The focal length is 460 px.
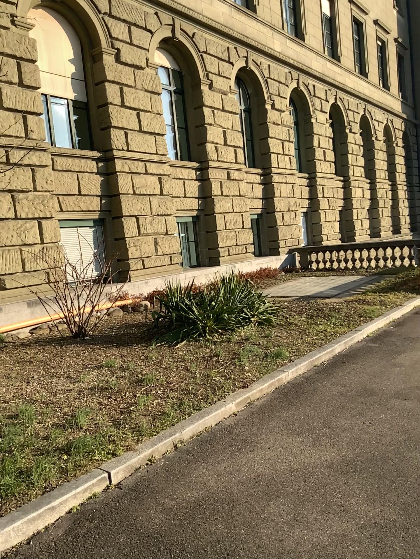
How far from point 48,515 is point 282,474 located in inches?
57.5

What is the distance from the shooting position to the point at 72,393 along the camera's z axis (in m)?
4.51

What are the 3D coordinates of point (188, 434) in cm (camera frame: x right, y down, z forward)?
(-17, 129, 372)

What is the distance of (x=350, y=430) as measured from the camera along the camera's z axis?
142 inches

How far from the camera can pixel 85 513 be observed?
279 centimetres

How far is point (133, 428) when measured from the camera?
147 inches

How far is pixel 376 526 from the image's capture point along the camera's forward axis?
2461 millimetres

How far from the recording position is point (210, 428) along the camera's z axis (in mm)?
3852

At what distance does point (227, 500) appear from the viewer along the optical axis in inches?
111

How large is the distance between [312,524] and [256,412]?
1.61 metres

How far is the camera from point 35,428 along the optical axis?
3.69 m

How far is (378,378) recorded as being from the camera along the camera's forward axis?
4.76 m

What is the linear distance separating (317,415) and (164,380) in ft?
5.30

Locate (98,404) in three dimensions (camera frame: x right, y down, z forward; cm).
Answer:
(-101, 119, 423)

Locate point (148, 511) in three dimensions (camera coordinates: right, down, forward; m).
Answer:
(-0.36, 1.41, 2.76)
